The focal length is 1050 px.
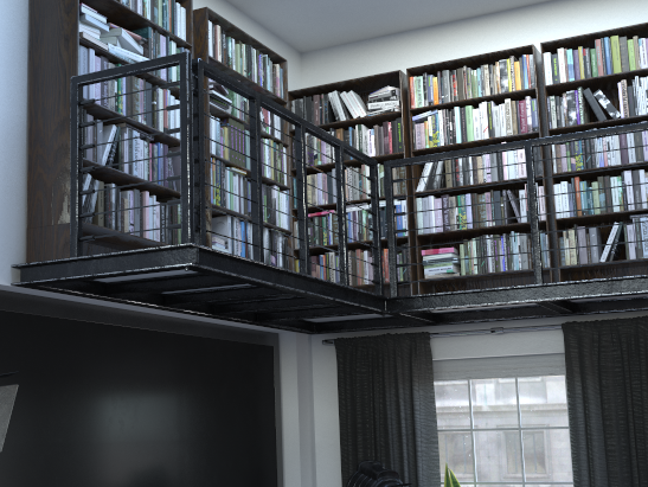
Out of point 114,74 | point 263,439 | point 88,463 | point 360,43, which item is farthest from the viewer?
point 360,43

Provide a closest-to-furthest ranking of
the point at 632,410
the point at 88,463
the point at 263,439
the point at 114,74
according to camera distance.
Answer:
the point at 114,74 → the point at 88,463 → the point at 632,410 → the point at 263,439

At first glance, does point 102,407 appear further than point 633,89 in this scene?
No

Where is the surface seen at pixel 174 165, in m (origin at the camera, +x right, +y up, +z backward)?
(-0.80, 0.42, -5.56)

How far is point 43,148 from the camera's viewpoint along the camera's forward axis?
4757 mm

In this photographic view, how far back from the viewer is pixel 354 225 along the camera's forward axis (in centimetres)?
714

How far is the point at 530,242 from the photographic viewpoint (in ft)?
21.8

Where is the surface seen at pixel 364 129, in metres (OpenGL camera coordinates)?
(0.27, 0.78, -7.27)

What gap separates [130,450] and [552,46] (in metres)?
3.67

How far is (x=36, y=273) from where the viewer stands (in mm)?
4596

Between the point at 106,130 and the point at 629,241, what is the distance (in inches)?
127

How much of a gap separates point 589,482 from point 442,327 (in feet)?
4.41

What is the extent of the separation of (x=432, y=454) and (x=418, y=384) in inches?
18.0

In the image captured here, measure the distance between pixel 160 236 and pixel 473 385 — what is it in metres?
2.73

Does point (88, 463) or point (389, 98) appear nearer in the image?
point (88, 463)

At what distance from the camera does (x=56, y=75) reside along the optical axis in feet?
15.7

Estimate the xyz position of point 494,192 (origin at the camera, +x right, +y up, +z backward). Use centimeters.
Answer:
(108, 33, -680)

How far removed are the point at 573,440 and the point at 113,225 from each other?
3.28m

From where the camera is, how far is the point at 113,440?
5383 mm

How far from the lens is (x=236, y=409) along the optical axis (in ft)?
21.7

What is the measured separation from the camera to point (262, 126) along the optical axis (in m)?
6.55

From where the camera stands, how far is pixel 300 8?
701cm

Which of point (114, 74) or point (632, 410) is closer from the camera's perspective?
point (114, 74)
